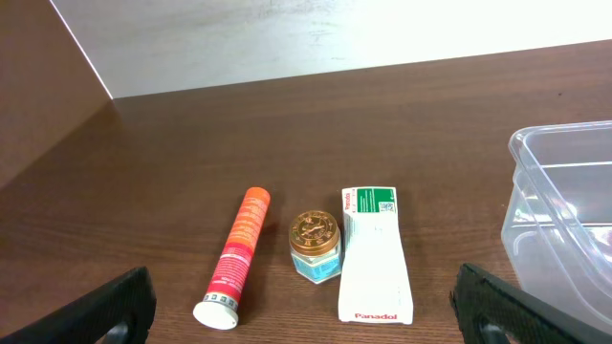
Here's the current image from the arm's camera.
width (the container at pixel x=316, y=243): 4.0cm.
estimated depth of the container at pixel x=316, y=243: 23.6cm.
the container at pixel x=316, y=243 length estimate: 6.1cm.
